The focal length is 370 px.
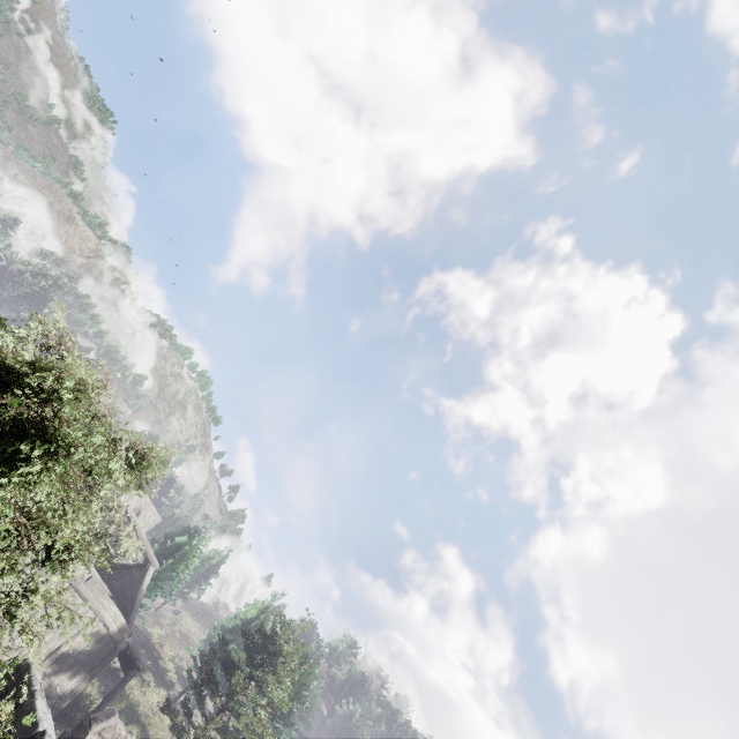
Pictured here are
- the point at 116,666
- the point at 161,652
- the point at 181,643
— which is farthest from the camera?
the point at 181,643

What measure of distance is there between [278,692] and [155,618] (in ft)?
136

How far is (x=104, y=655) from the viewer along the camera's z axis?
64.2ft

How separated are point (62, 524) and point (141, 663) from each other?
2252 cm

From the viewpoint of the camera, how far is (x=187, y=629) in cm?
6241

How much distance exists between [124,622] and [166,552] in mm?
12396

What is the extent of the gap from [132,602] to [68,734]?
14.9 metres

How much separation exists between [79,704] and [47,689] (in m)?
4.20

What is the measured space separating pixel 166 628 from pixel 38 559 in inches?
2293

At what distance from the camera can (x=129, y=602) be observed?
74.1ft

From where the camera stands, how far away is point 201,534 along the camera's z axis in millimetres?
41719

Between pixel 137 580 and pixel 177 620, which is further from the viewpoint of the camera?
pixel 177 620

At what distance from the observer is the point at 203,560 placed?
57531 mm

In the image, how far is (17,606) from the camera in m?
5.46

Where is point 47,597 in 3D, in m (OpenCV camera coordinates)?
(-5.10, 3.62, 5.86)

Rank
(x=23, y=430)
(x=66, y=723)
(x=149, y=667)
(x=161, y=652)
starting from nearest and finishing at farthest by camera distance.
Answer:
(x=23, y=430)
(x=66, y=723)
(x=149, y=667)
(x=161, y=652)

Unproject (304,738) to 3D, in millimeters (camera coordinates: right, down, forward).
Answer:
(-7118, 40250, 40312)

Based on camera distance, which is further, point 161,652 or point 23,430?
point 161,652

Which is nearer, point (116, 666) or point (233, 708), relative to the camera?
point (233, 708)

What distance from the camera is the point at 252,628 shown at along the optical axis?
36.0 meters

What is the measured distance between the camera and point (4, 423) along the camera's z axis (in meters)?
4.70

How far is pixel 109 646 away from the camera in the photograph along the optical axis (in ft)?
64.7

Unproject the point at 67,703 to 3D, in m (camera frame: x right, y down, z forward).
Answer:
(-15.05, 16.67, 18.42)
